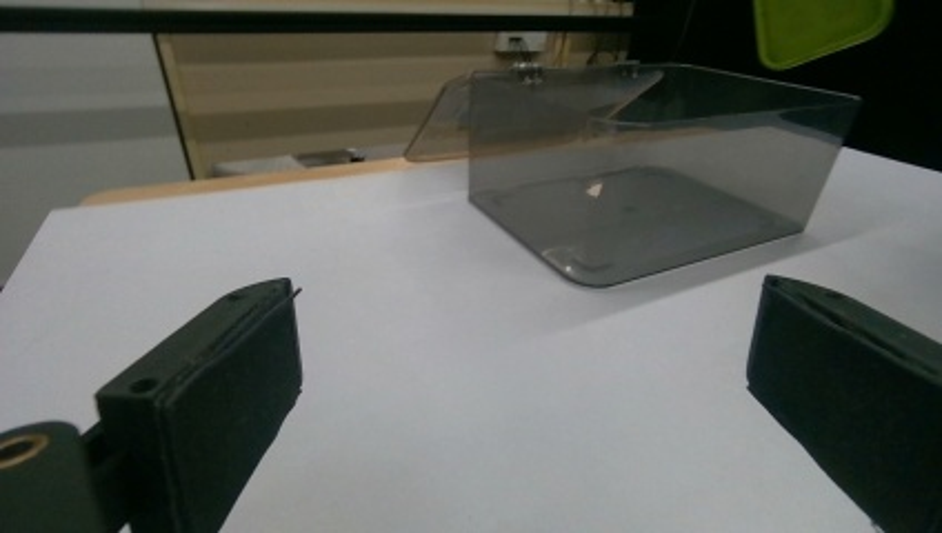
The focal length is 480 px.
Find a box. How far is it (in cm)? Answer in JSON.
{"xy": [649, 167], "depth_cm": 25.6}
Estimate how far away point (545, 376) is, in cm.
22.1
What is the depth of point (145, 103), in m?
1.173
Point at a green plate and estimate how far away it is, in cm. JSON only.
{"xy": [805, 27], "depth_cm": 32.5}
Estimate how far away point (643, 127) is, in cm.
23.9
